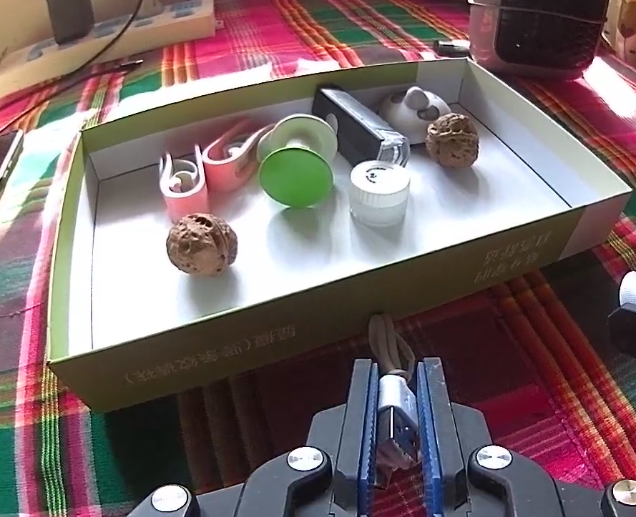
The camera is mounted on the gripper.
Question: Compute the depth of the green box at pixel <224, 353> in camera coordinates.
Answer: I'd estimate 13.8 cm.

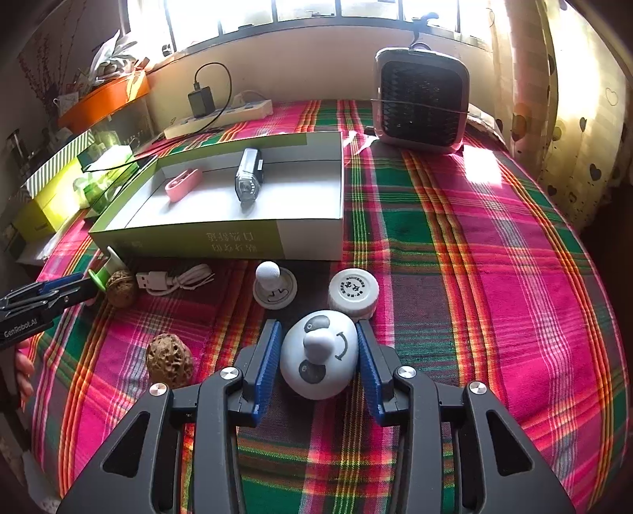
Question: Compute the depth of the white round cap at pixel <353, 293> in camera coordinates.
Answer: I'd estimate 12.4 cm.

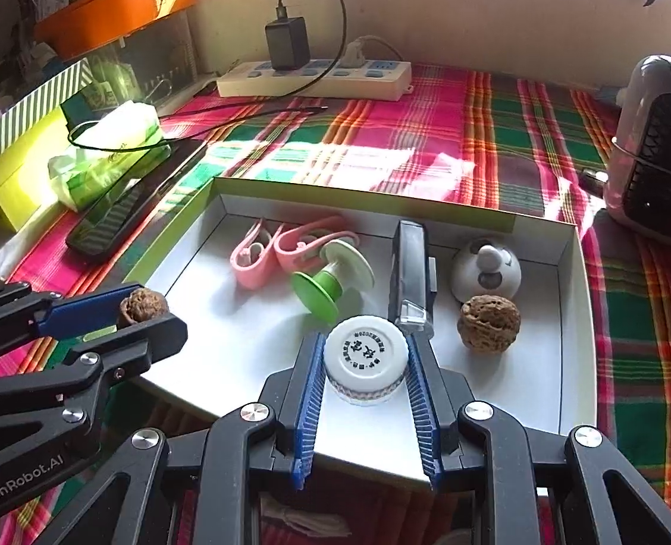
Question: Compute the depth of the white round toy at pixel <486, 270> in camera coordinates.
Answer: I'd estimate 18.0 cm.

